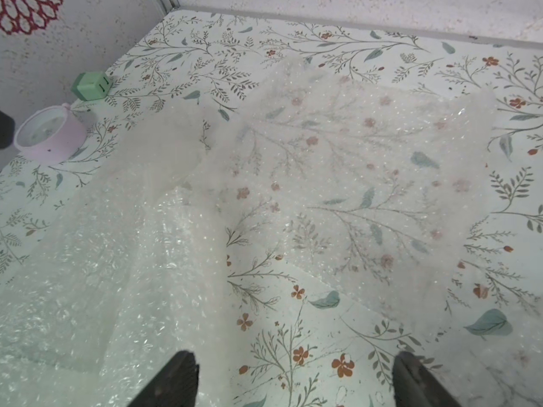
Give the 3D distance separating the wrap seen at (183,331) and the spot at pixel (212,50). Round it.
46 cm

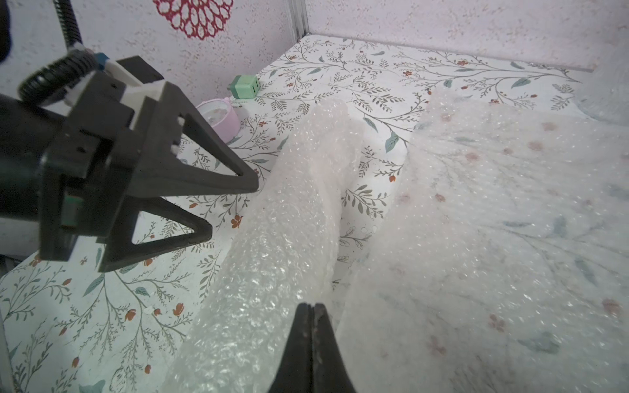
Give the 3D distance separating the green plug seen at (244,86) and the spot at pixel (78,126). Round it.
37 cm

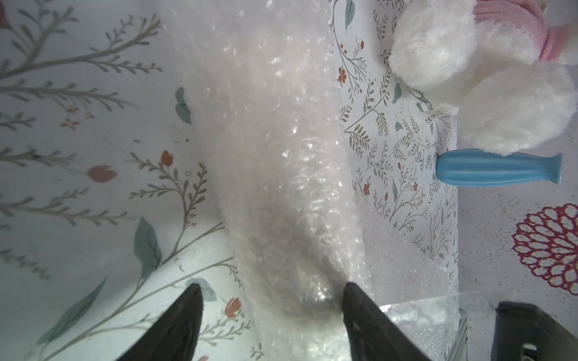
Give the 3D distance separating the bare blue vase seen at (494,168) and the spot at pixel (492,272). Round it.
34 cm

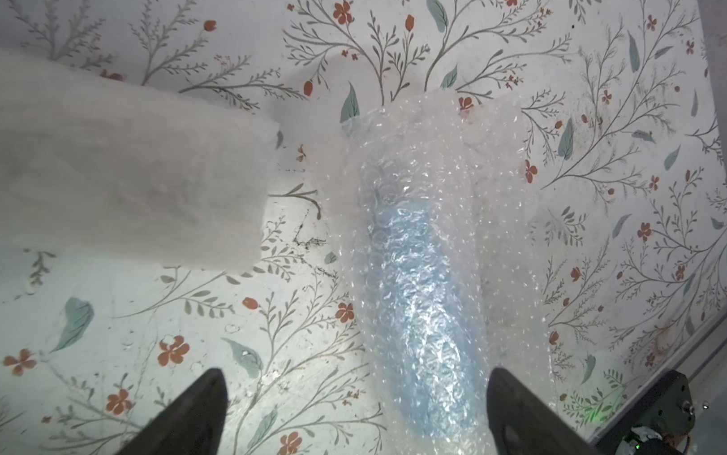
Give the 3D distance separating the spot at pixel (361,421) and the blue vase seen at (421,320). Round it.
10 cm

